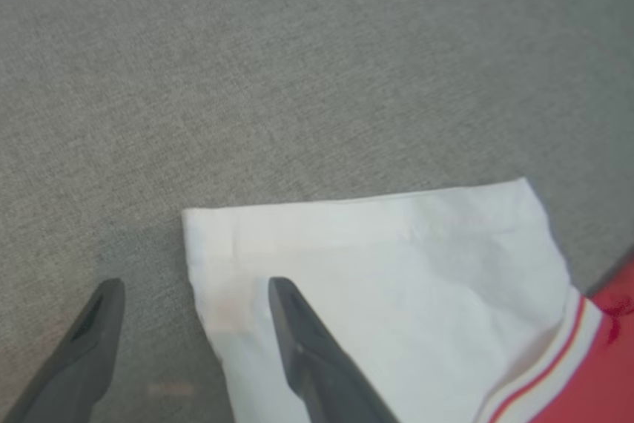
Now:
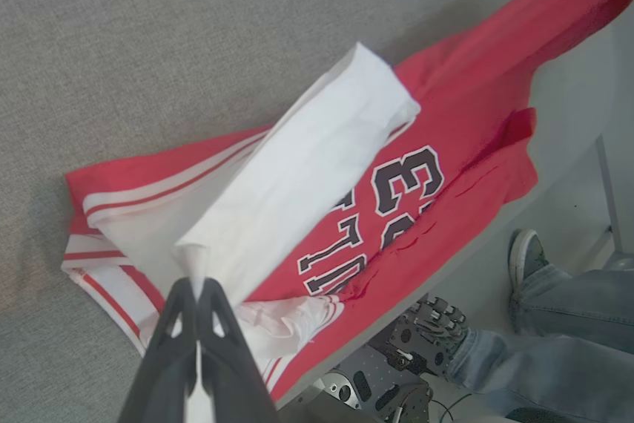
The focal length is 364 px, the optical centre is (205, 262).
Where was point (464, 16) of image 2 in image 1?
out of view
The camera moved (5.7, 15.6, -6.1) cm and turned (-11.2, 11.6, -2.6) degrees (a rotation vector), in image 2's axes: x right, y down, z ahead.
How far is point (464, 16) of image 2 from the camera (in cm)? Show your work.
In image 1: out of view, so can't triangulate
Depth by eye ≈ 32.8 cm
